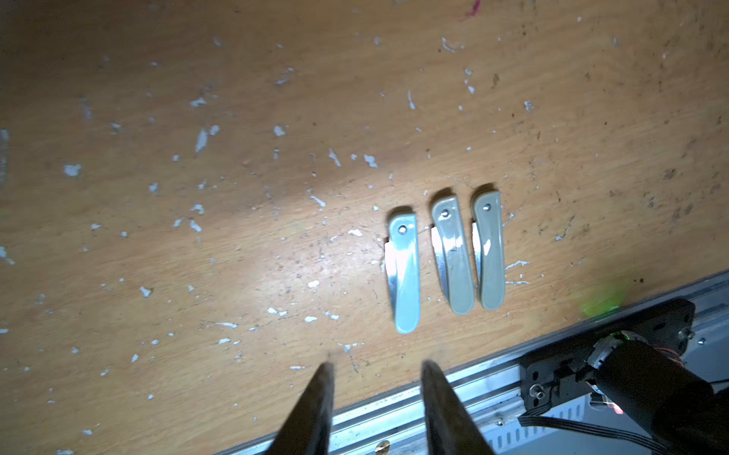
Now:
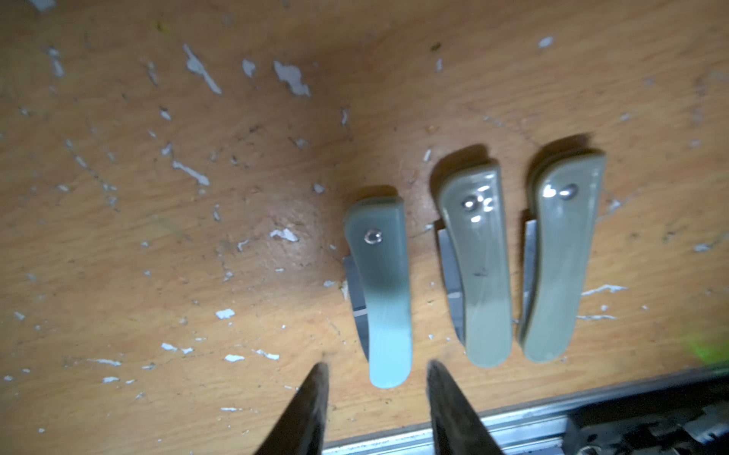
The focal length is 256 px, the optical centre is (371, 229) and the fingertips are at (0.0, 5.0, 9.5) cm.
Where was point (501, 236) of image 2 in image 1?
[461, 231]
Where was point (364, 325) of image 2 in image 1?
[394, 285]
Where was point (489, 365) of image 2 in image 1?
[464, 313]
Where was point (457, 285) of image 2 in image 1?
[443, 258]
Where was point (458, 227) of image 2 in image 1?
[441, 225]
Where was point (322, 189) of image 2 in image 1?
[377, 208]
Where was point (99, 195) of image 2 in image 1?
[269, 212]
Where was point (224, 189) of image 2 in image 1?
[331, 208]
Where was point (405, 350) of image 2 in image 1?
[416, 302]
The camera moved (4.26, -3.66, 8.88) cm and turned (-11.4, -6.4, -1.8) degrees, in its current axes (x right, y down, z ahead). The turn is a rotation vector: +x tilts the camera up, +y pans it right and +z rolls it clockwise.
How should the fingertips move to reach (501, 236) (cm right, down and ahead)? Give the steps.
In image 1: (461, 231)
Lens distortion: small
With the camera's turn undone = (461, 231) rotated by (11.4, 6.4, 1.8) degrees = (497, 182)
Shift in y = 182 - 236 = -54 px
Pixels from centre = 182 - 229 = -47 px
Depth = (focal length * move down - pixels from centre * move ahead) / shift = (256 * (-3.66) - (-47) * 8.88) / (-54) = (-936.96 - (-417.36)) / (-54) = -519.6 / (-54) = 9.6 cm
Right of the camera = (x - centre x) * depth / focal length = (501 - 371) * 9.6 / 256 = 4.9 cm
Down from the camera = (y - centre y) * depth / focal length = (236 - 229) * 9.6 / 256 = 0.3 cm
Offset = (right, down, depth) - fingertips = (4.9, 0.3, 9.6) - (0.0, 5.0, 9.5) = (4.9, -4.7, 0.1) cm
Would the fingertips close on that exact spot? no
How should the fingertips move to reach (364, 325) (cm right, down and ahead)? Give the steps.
In image 1: (394, 285)
Lens distortion: small
With the camera's turn undone = (394, 285) rotated by (11.4, 6.4, 1.8) degrees = (421, 235)
Shift in y = 235 - 325 = -90 px
Pixels from centre = 235 - 229 = 6 px
Depth = (focal length * move down - pixels from centre * move ahead) / shift = (256 * (-3.66) - 6 * 8.88) / (-90) = (-936.96 - 53.28) / (-90) = -990.24 / (-90) = 11.0 cm
Right of the camera ~ -0.3 cm
Down from the camera ~ 3.9 cm
Offset = (right, down, depth) - fingertips = (-0.3, 3.9, 11.0) - (0.0, 5.0, 9.5) = (-0.3, -1.1, 1.5) cm
Would the fingertips close on that exact spot? no
